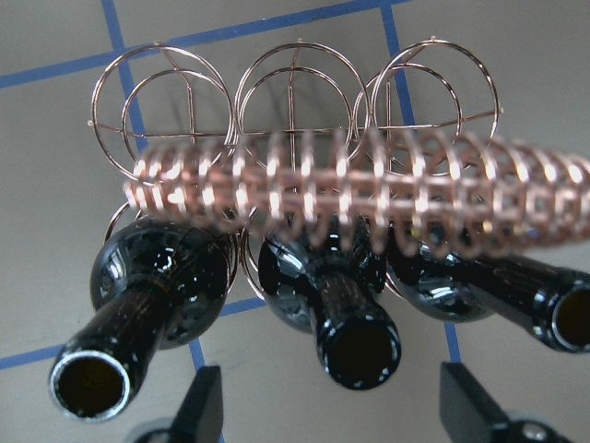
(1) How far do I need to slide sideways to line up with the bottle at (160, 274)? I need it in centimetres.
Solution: 7.6 cm to the left, more or less.
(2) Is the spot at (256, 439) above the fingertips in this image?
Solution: No.
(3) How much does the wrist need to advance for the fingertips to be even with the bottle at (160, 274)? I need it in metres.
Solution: About 0.046 m, forward only.
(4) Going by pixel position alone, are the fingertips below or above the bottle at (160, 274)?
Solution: The fingertips appear below the bottle at (160, 274) in the image.
